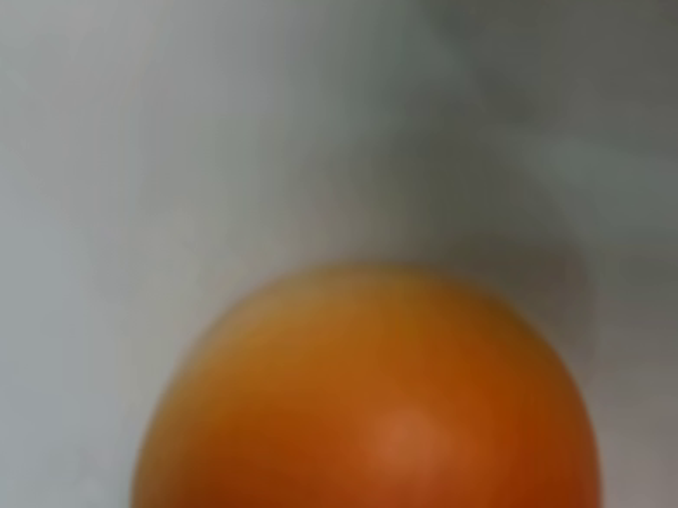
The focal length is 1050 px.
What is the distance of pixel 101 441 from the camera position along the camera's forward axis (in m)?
0.185

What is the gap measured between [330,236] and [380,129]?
0.020 meters

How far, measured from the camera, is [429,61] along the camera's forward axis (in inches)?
6.39

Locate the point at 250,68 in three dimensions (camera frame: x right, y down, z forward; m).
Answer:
(-0.014, -0.029, 0.162)

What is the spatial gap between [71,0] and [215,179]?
1.34 inches

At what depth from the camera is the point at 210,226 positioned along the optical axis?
17.1 cm

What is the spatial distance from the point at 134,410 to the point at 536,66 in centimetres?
8.8

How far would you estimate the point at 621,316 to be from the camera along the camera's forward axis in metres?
0.179

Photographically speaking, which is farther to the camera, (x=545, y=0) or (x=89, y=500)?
(x=89, y=500)

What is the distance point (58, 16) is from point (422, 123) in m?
0.057

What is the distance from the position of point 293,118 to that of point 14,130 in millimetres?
42

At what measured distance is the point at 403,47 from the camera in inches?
6.35

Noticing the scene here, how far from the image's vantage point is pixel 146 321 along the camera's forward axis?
0.580ft

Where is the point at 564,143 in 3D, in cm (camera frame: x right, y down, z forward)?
(3.6, -1.8, 16.7)

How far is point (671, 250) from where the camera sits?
175mm

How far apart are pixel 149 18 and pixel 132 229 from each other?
3.4 cm

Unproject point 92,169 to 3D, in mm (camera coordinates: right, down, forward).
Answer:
(-38, -13, 167)

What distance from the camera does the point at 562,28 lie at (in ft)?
0.528

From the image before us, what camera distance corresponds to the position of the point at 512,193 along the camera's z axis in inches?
6.70
